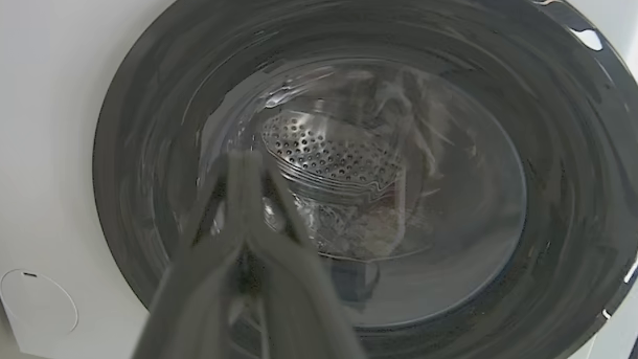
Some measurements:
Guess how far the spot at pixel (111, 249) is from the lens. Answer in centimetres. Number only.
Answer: 49.0
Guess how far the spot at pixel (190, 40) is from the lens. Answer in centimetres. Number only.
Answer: 38.7
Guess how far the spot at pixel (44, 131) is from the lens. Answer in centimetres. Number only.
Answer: 46.1
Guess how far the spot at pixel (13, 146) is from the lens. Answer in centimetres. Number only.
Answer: 47.3
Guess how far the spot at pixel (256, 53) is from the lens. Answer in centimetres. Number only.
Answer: 40.5
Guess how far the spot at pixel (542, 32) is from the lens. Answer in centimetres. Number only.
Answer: 37.6
